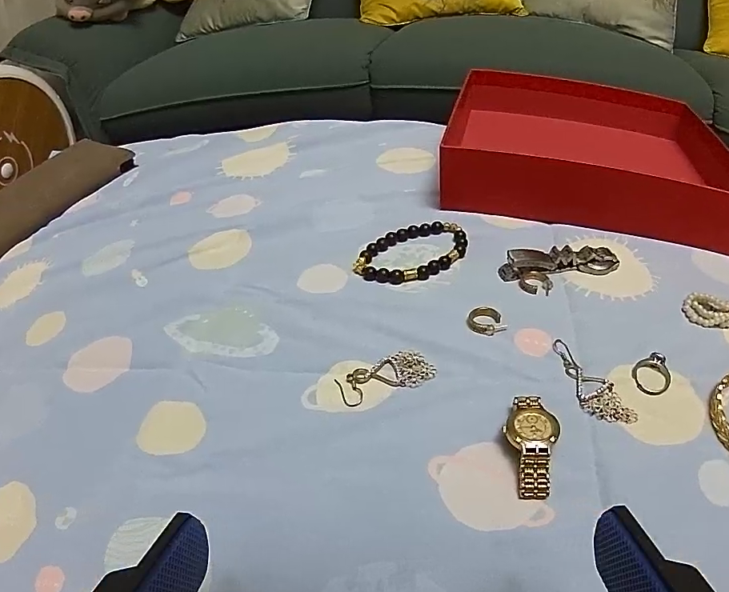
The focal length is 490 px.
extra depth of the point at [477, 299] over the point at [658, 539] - 11.9cm.
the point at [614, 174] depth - 28.5cm.
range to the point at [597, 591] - 13.9cm.
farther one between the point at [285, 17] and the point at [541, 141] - The point at [285, 17].
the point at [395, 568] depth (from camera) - 15.7cm.
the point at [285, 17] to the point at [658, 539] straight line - 139.2cm.
